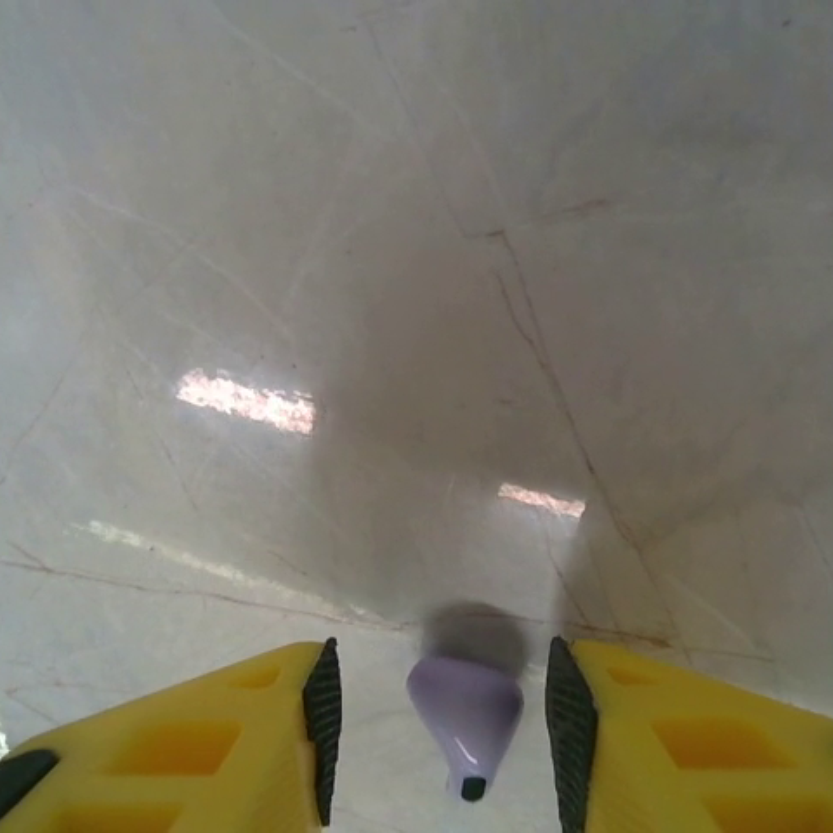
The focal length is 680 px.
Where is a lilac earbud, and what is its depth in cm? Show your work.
Location: (467, 703)
Opposite edges: (413, 704), (508, 747)
Apparent size = √((508 - 413)² + (747 - 704)²) = 104 px
Physical size ≈ 1.4 cm
Distance from the camera = focal length × physical size / apparent size = 680 × 1.4 / 104 = 9.2 cm
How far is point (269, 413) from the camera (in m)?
0.09
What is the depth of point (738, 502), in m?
0.08
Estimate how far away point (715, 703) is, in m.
0.07
